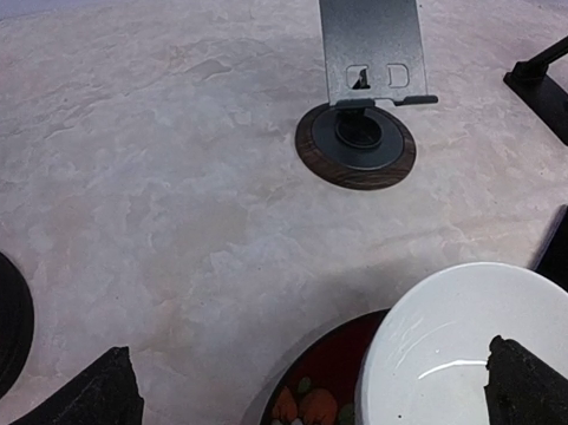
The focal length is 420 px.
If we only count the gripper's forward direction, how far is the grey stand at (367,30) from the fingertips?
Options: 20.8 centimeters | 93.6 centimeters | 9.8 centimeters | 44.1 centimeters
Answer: 20.8 centimeters
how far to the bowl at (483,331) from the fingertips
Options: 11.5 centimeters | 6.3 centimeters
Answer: 11.5 centimeters
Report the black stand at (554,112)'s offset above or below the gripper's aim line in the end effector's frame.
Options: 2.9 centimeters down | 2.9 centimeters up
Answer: 2.9 centimeters down
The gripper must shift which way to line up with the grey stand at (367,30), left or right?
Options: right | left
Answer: right
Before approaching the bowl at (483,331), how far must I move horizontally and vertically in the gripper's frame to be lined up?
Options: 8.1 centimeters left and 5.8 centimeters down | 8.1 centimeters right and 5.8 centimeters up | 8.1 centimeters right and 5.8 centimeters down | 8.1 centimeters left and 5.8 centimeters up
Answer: 8.1 centimeters right and 5.8 centimeters down
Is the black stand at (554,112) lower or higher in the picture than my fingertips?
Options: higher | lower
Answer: higher
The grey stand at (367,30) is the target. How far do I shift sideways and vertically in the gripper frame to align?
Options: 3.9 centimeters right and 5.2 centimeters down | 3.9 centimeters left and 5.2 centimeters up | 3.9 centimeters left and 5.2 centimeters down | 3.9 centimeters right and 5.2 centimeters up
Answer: 3.9 centimeters right and 5.2 centimeters up
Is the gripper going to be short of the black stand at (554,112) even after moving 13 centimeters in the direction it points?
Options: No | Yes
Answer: Yes
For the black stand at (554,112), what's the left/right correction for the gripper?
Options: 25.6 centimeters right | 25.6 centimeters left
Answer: 25.6 centimeters right
